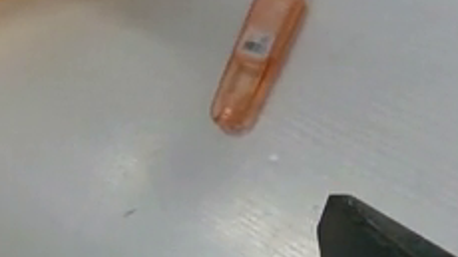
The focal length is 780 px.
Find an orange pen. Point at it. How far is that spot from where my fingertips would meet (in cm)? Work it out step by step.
Where the fingertips would meet: at (92, 212), depth ~ 14.9 cm
Orange pen: at (275, 16), depth ~ 41.6 cm
Forward = object depth - fingertip depth = 41.6 - 14.9 = 26.7 cm
Right of the fingertips ~ 8.7 cm
Down from the fingertips ~ -7.0 cm
Straight-line distance = sqrt(forward**2 + right**2 + down**2) = sqrt(26.7**2 + 8.7**2 + (-7.0)**2) = 28.9 cm
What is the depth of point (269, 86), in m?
0.412
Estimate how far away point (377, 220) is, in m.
0.127
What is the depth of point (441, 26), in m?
0.387
